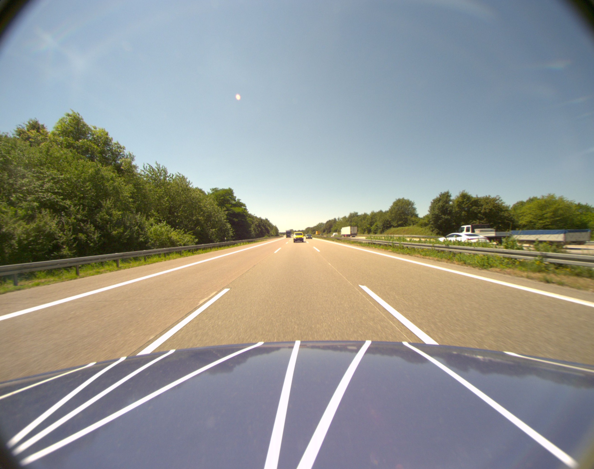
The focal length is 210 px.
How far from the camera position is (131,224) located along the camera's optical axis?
1828cm

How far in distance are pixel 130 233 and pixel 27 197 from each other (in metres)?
5.69

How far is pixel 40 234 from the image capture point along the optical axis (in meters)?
12.6

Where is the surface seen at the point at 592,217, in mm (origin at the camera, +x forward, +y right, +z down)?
(41788, 58963, -3849)

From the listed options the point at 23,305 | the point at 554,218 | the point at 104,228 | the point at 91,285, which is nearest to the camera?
the point at 23,305

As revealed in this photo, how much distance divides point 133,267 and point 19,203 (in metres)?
7.47

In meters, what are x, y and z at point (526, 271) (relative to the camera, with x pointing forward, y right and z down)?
(7.21, 7.88, 1.21)

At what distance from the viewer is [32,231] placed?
11.0m

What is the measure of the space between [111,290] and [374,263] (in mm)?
10773

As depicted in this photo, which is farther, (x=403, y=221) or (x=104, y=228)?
(x=403, y=221)

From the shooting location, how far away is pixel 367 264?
10.5m

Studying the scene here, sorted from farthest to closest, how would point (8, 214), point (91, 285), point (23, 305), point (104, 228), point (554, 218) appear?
1. point (554, 218)
2. point (104, 228)
3. point (8, 214)
4. point (91, 285)
5. point (23, 305)

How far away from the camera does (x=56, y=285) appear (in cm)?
777

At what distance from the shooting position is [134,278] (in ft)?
28.8

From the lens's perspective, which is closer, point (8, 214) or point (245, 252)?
point (8, 214)

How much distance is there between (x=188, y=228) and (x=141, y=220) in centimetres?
806

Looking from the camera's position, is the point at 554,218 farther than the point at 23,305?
Yes

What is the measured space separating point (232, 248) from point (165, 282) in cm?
1792

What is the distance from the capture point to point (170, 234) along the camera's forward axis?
22342mm

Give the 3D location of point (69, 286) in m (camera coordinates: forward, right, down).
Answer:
(7.59, -8.32, 1.80)

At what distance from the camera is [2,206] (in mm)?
11914

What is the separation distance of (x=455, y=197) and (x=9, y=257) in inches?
2995

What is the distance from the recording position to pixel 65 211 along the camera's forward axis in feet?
48.8
